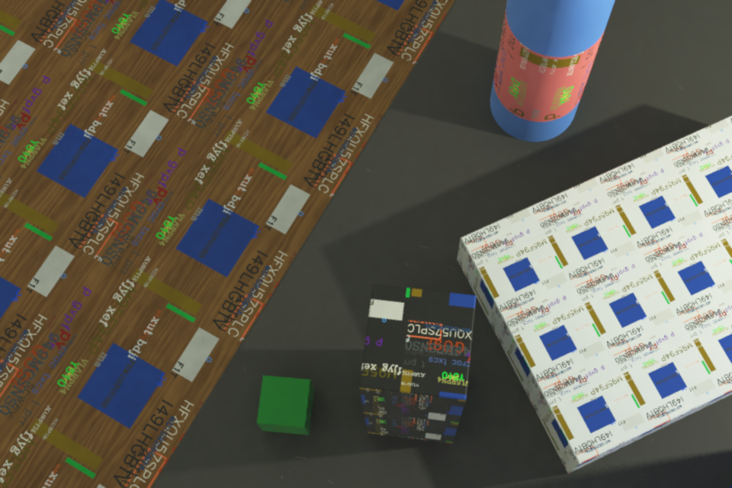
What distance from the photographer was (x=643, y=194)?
85.1cm

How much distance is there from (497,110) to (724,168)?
0.634ft

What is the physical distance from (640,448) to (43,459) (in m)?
0.962

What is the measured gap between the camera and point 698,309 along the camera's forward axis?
819 millimetres

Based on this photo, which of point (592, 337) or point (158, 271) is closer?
point (592, 337)

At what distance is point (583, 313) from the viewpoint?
82.1 cm

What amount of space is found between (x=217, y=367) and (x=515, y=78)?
2.759 feet

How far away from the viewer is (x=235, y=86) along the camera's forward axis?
1.698 m

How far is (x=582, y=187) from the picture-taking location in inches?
33.63

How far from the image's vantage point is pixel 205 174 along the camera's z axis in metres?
1.650

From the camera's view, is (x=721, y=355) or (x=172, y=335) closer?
(x=721, y=355)

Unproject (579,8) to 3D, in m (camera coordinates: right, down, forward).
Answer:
(0.148, -0.163, 0.741)

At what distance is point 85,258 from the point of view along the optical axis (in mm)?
1611

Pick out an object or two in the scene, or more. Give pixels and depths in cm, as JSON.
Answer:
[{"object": "box", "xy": [416, 362], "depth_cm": 68.1}]

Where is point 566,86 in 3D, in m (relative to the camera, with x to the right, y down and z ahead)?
(0.157, -0.123, 0.837)

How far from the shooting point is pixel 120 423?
5.011 feet

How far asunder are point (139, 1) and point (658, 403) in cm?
123.9
